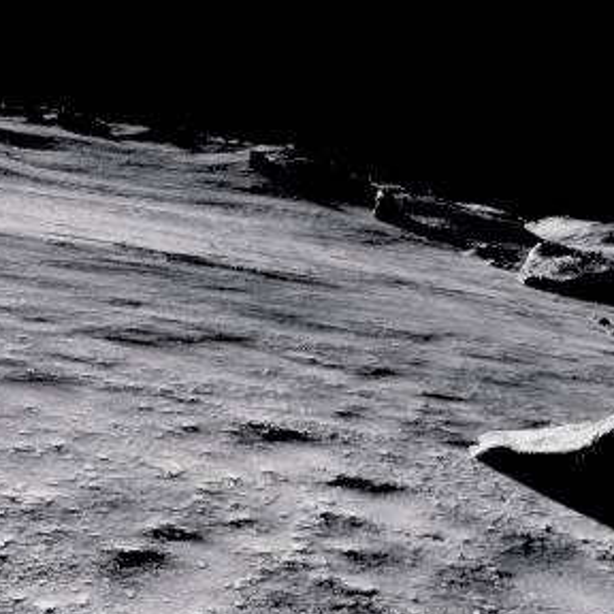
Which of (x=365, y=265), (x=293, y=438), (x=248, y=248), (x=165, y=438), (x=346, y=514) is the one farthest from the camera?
(x=365, y=265)

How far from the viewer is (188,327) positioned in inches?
392

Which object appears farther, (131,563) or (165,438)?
(165,438)

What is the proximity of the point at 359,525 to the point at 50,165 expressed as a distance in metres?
69.8

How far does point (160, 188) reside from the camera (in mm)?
65274

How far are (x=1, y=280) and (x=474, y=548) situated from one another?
8.68m

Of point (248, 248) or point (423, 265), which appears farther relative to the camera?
point (423, 265)

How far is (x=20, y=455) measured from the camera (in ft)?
13.3

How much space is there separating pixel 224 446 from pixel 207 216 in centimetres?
4194

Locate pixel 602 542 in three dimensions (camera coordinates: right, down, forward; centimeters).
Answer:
(208, 172, 513)

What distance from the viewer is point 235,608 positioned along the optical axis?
297 cm

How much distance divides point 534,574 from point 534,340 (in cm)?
1306

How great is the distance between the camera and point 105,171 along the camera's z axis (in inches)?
2781

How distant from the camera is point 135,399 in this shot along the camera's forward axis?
5871 mm

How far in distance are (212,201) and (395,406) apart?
56172 millimetres

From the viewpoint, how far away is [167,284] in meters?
13.7

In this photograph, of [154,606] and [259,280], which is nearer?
[154,606]

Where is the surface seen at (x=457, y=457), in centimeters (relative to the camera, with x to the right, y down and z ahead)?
(135, 141, 648)

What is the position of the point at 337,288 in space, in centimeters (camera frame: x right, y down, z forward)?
(72, -41, 1896)

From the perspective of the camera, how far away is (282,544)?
3.75 metres

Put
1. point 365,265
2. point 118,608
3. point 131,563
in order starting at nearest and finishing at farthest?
point 118,608, point 131,563, point 365,265

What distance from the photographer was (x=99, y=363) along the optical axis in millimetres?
6827

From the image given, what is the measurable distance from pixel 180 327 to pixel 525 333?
1043 cm
